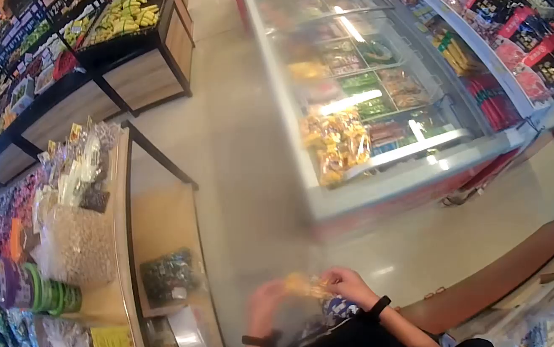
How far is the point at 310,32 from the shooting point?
131.5 cm

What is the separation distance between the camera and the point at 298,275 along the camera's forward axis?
0.646 metres

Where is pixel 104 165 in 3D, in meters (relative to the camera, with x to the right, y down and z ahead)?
(-0.713, -0.031, 0.898)

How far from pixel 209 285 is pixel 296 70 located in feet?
4.166

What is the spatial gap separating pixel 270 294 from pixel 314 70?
1.025m

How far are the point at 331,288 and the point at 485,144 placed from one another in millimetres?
804

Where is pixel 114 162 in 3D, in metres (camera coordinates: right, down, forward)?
(-0.690, -0.045, 0.937)

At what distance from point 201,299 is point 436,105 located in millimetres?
1563

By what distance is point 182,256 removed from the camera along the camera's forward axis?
139.7cm

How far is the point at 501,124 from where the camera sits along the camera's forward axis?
0.706 metres

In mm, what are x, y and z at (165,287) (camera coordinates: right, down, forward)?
(-657, 655, 1300)

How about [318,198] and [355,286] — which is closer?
[355,286]

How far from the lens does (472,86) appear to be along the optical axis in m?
0.756

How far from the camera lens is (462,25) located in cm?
65.1

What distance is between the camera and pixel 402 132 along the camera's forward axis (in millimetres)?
974

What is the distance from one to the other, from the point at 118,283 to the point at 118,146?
0.569 metres

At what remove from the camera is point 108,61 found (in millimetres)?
1505

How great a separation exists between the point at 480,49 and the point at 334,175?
2.322 feet

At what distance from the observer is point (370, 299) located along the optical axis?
47.2 cm
